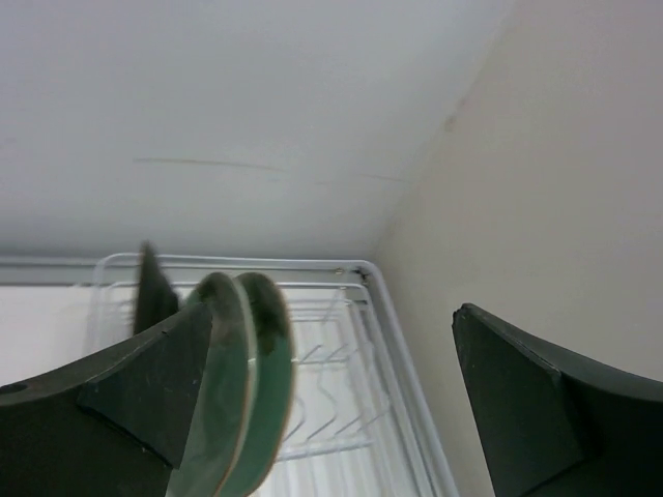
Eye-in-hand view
What's the depth to the spot at pixel [507, 271] (centimetres)?

42.5

Distance from camera to the spot at pixel [84, 458]: does it exceed 4cm?

yes

Can you estimate how far the spot at pixel [301, 253] is from the spot at pixel [624, 29] (centimetres)?

46.4

